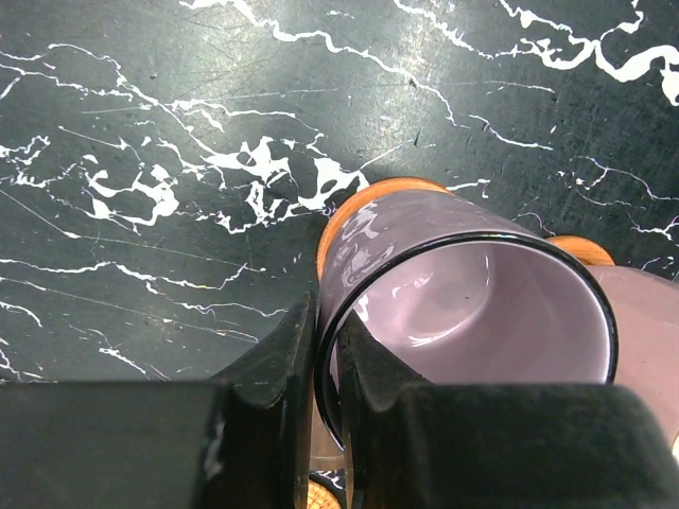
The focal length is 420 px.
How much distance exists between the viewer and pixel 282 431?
50 mm

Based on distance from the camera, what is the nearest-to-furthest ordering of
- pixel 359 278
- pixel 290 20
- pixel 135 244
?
1. pixel 359 278
2. pixel 290 20
3. pixel 135 244

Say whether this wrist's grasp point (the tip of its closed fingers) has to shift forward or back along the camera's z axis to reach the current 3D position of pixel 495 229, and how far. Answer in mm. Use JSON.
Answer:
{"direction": "back", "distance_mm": 37}

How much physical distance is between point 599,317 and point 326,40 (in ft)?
0.520

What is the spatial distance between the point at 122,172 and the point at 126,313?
7.4cm

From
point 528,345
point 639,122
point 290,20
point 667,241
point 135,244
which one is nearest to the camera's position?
point 528,345

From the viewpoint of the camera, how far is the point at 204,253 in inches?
8.45

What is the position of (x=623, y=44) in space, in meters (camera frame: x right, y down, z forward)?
(0.151, -0.110, 0.213)

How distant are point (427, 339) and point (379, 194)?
75 mm

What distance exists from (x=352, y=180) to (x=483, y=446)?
0.191m

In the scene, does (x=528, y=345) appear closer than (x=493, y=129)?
Yes

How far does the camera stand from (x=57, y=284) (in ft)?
0.682

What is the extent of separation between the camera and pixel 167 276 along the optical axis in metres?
0.215

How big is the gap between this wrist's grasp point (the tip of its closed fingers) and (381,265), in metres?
0.047

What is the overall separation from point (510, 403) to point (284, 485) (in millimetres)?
43

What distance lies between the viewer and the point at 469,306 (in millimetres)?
189

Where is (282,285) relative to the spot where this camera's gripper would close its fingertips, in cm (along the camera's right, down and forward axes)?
(-2.5, -0.3, 7.8)

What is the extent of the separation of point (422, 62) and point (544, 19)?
0.065m

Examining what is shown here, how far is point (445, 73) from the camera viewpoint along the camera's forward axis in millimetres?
204

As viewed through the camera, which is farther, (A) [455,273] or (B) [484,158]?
(B) [484,158]

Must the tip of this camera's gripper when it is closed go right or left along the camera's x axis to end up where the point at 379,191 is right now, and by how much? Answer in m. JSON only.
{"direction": "right", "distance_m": 0.026}

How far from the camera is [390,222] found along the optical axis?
0.466ft

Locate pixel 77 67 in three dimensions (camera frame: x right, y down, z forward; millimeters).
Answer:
(-110, -82, 178)

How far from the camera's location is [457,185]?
0.735 feet

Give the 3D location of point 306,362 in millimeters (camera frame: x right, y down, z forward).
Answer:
(-5, 22, 89)

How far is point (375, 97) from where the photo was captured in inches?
7.96

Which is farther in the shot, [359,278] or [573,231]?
[573,231]
